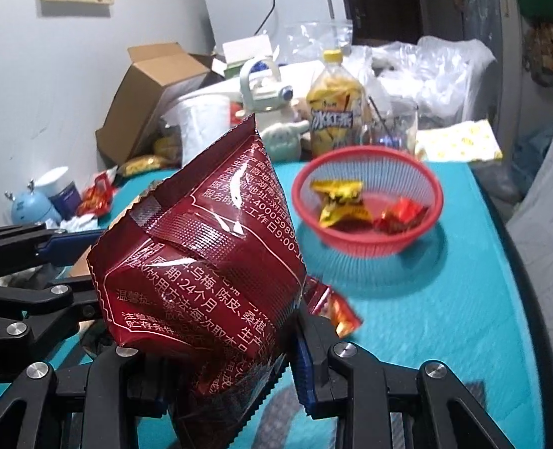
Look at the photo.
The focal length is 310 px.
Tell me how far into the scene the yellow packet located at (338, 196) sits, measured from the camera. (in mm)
Roughly 369 mm.
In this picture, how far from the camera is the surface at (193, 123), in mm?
504 mm from the camera.
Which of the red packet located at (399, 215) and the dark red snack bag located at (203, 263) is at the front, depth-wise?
That's the dark red snack bag.
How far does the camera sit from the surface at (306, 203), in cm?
Somewhere near 36.7 cm.
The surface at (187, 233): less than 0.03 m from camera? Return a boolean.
False
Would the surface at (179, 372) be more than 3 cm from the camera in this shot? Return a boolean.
True
